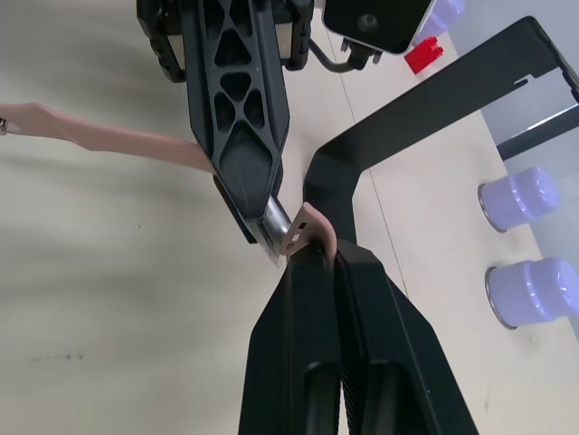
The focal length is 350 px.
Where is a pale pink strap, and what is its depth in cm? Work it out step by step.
Pixel: (310, 226)
Opposite edges: (290, 228), (335, 235)
Apparent size = √((335 − 290)² + (235 − 228)²) = 46 px
Physical size ≈ 1.1 cm
Distance from the camera = focal length × physical size ÷ apparent size = 350 × 1.1 ÷ 46 = 8.4 cm
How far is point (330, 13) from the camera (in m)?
0.146
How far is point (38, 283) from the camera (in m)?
0.147
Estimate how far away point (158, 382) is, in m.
0.160
